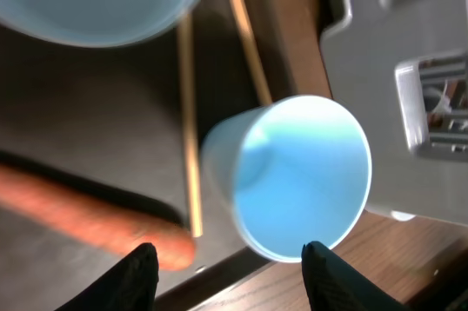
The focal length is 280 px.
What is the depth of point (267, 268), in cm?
23.2
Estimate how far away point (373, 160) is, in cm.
21.9
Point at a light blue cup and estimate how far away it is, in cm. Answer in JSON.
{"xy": [287, 161], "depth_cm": 18.5}
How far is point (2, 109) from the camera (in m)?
0.151
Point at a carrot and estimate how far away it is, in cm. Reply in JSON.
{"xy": [113, 228], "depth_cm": 15.7}
